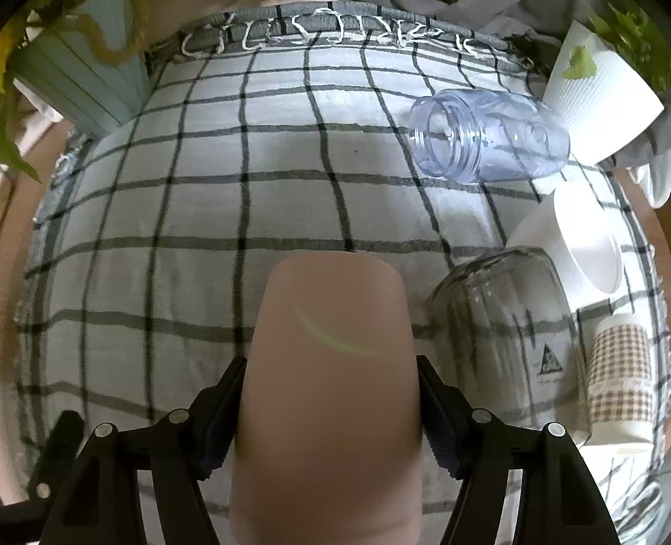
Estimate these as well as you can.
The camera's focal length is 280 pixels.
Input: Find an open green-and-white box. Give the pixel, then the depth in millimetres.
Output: Open green-and-white box not found.
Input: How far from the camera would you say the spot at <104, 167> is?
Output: 179 mm.
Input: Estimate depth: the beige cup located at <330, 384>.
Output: 76 mm.
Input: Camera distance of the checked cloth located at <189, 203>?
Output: 165 mm.
